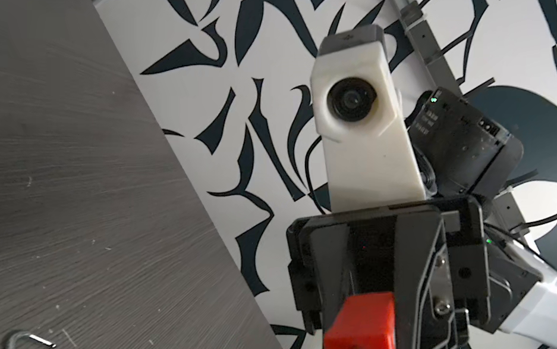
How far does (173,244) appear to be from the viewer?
53.4 centimetres

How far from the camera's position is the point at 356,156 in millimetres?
190

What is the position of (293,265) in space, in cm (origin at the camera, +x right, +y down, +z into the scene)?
(0.9, 4.7, 21.1)

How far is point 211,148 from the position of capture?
0.754 metres

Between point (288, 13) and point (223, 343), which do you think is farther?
point (288, 13)

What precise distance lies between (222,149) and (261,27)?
20.9cm

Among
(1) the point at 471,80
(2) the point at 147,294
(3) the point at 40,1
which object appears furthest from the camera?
(1) the point at 471,80

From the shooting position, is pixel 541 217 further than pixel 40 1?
Yes

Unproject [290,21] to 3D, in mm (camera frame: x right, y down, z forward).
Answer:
(26, -241, 723)

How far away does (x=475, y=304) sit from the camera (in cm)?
19.2

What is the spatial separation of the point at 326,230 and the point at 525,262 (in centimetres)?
20.6

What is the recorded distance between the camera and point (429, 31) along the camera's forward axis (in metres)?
0.656

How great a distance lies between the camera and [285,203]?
0.733 metres

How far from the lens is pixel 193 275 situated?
0.538 meters

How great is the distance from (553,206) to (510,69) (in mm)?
227

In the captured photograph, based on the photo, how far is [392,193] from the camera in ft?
0.655

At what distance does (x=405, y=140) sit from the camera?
18.5 centimetres

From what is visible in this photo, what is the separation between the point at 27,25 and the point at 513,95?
27.38 inches

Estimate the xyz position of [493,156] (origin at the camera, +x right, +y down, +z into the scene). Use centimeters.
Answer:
(14.2, -1.0, 25.5)

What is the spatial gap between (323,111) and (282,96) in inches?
22.15

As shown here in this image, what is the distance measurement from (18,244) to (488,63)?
0.685 metres

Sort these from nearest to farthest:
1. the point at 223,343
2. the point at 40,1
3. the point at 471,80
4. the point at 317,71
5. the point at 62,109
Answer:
the point at 317,71 < the point at 62,109 < the point at 223,343 < the point at 40,1 < the point at 471,80

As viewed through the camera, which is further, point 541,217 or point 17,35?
point 541,217
